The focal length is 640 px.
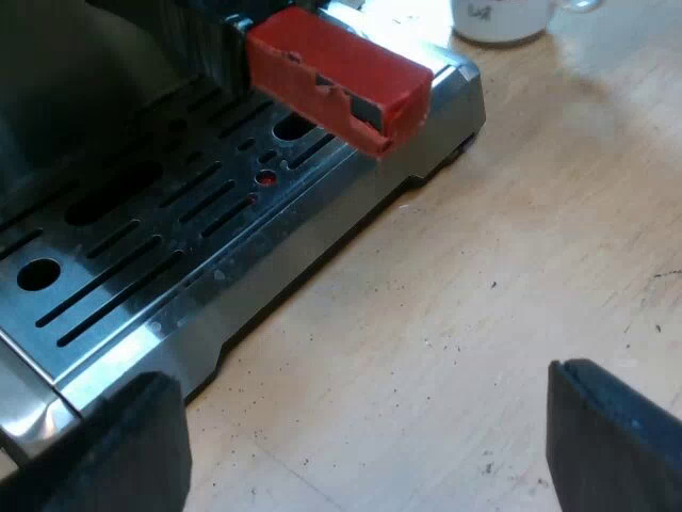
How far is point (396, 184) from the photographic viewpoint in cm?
37.4

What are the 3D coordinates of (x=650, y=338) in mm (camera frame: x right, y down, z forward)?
(154, 34, 333)

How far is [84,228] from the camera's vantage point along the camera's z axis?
31.0 cm

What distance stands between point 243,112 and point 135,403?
29.0 cm

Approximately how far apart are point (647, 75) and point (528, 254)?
0.21 meters

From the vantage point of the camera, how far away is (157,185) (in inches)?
12.97

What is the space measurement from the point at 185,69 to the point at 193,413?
0.20 meters

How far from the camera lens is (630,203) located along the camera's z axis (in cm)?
39.5

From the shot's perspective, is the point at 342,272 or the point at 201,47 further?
the point at 342,272

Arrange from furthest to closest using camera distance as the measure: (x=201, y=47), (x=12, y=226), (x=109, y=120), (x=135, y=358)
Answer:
(x=109, y=120), (x=12, y=226), (x=135, y=358), (x=201, y=47)

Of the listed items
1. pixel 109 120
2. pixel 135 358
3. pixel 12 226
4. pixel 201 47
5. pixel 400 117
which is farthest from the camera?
pixel 109 120

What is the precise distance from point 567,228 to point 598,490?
302 mm

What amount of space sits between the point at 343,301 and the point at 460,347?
6.7 centimetres

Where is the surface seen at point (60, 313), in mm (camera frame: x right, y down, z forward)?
(-127, 18, 286)

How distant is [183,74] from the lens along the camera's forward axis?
38.2cm

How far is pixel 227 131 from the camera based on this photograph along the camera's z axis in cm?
36.0

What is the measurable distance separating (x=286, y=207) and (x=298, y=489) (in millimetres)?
133

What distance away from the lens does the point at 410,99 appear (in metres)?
0.15

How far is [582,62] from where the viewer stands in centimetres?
48.9

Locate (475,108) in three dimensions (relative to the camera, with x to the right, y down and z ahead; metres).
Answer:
(0.079, -0.102, 0.405)

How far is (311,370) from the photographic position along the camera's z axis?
0.32m

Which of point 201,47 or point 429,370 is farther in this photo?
point 429,370

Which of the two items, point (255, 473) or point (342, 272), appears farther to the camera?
point (342, 272)
